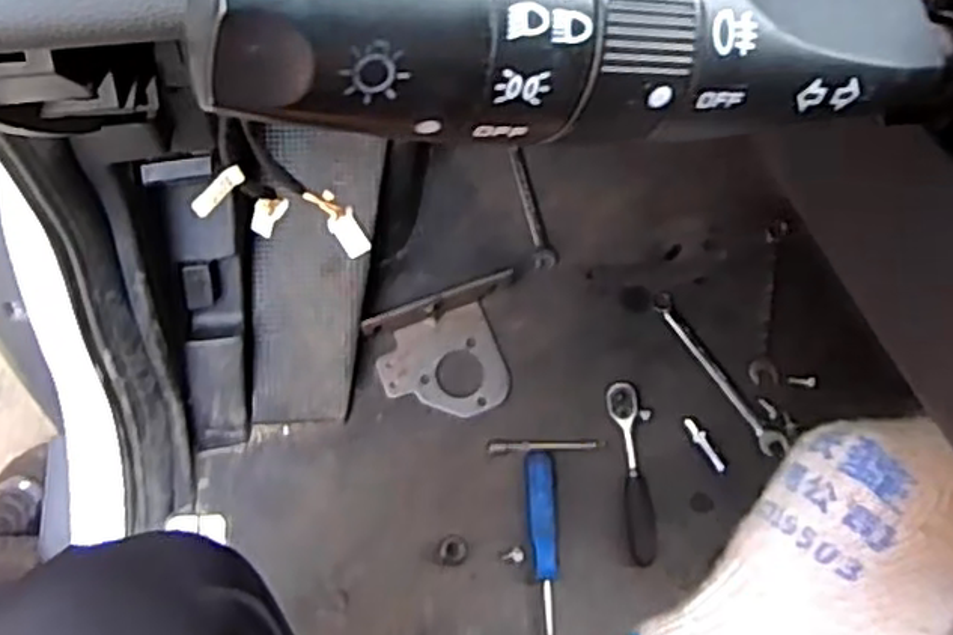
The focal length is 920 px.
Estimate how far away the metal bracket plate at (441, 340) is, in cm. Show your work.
Edge pixels: (361, 331), (493, 332)
Actual size parallel to the image plane ≈ 11.3 cm
Size in pixels = √((493 − 361)² + (332 − 331)²) = 132 px
Depth = focal length × actual size ÷ size in pixels = 920 × 11.3 ÷ 132 = 78.8 cm
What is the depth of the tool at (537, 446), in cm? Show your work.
Edge pixels: (486, 447), (599, 447)
Actual size parallel to the image plane ≈ 9.6 cm
Size in pixels = 599 − 486 = 113 px
Depth = focal length × actual size ÷ size in pixels = 920 × 9.6 ÷ 113 = 78.2 cm
